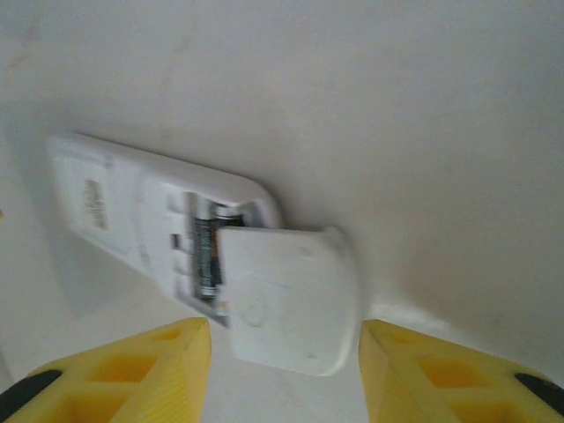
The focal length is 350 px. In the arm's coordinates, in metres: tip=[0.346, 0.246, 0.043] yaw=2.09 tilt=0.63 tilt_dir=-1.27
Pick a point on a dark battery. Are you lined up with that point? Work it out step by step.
Dark battery: pixel (204, 256)
Where the gripper would land if lowered straight down: (314, 308)
Gap right in the picture: about -0.042 m
Gap up in the picture: about 0.007 m
Picture right, in the arm's axes = (cos(yaw), sin(yaw)) = (cos(2.09), sin(2.09)) = (-0.496, 0.868)
Picture up, in the arm's axes = (-sin(yaw), cos(yaw)) = (-0.868, -0.496)
Move = gap right * picture right + gap up * picture up = -0.042 * (-0.496, 0.868) + 0.007 * (-0.868, -0.496) = (0.015, -0.040) m
New position = tip + move = (0.346, 0.246) + (0.015, -0.040) = (0.361, 0.206) m
Distance to move = sqrt(0.015^2 + (-0.040)^2) = 0.043 m
Lined up (within 0.02 m)? 0.043 >= 0.02, so no
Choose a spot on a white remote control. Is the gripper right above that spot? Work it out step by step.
White remote control: pixel (107, 205)
Where the gripper would land if lowered straight down: (314, 308)
Gap right in the picture: about -0.105 m
Gap up in the picture: about 0.014 m
Picture right, in the arm's axes = (cos(yaw), sin(yaw)) = (cos(2.09), sin(2.09)) = (-0.496, 0.868)
Picture up, in the arm's axes = (-sin(yaw), cos(yaw)) = (-0.868, -0.496)
Move = gap right * picture right + gap up * picture up = -0.105 * (-0.496, 0.868) + 0.014 * (-0.868, -0.496) = (0.040, -0.098) m
New position = tip + move = (0.346, 0.246) + (0.040, -0.098) = (0.386, 0.148) m
Distance to move = sqrt(0.040^2 + (-0.098)^2) = 0.106 m
Lined up (within 0.02 m)? 0.106 >= 0.02, so no
